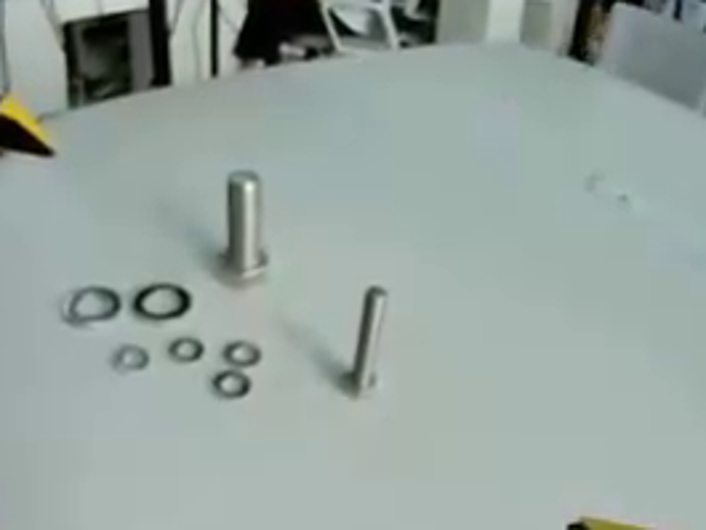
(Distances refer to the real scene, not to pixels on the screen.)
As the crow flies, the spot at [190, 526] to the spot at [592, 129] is 26.7 inches.
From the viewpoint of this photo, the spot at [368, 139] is 21.7 inches away.
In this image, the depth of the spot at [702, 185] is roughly 23.3 inches.
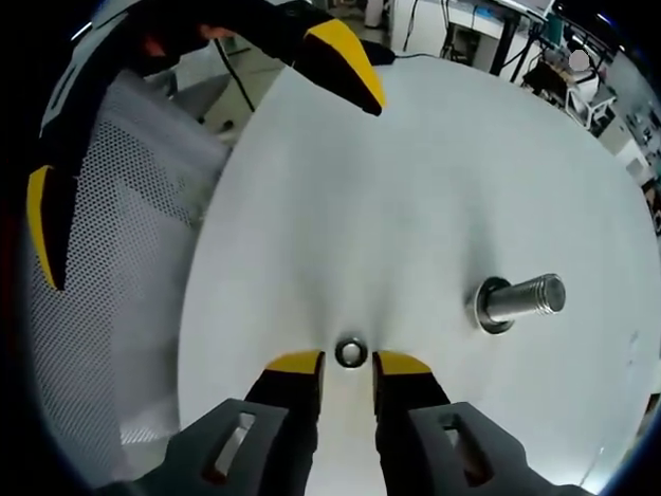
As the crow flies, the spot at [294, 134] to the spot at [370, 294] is 6.1 inches.
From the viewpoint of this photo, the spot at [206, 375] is 4.9 inches away.
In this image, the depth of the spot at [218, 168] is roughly 7.3 inches.
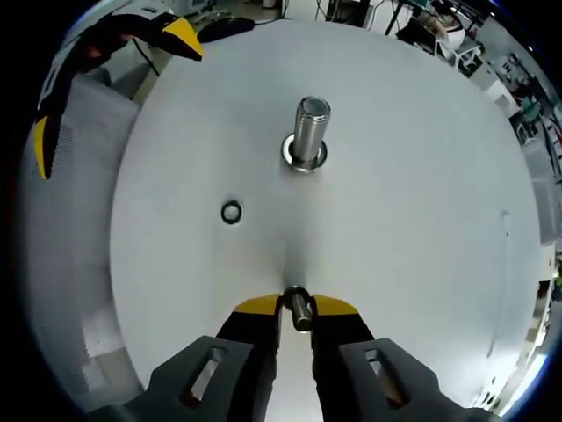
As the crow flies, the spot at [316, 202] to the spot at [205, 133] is 5.0 inches.
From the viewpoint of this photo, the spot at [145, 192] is 5.8 inches away.
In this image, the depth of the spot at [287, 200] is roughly 5.8 inches.
